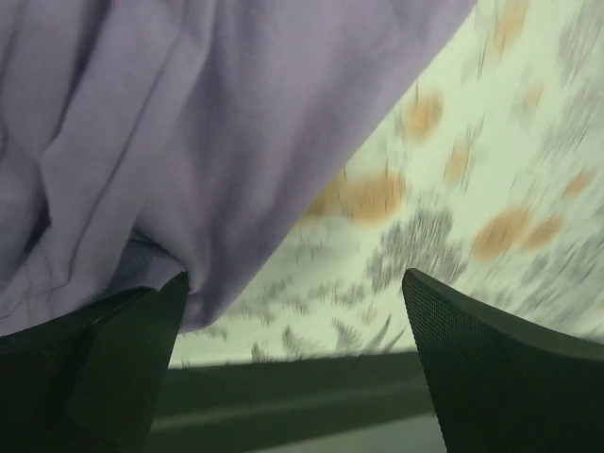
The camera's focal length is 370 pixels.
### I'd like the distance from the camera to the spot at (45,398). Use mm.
68 millimeters

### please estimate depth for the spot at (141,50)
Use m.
0.098 meters

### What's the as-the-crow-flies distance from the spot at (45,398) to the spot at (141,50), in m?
0.085 meters

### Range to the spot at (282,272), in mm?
173 millimeters

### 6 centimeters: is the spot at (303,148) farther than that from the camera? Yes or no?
yes

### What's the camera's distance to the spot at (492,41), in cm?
13.3 centimeters

